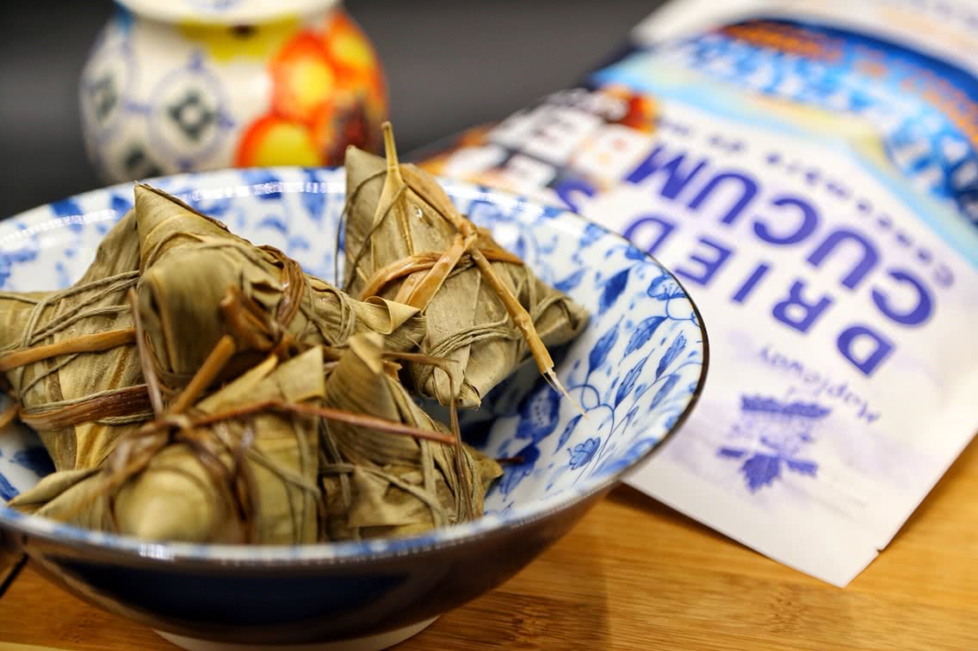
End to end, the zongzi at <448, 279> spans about 8.0 cm.
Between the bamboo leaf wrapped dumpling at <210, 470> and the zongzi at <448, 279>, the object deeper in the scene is the zongzi.
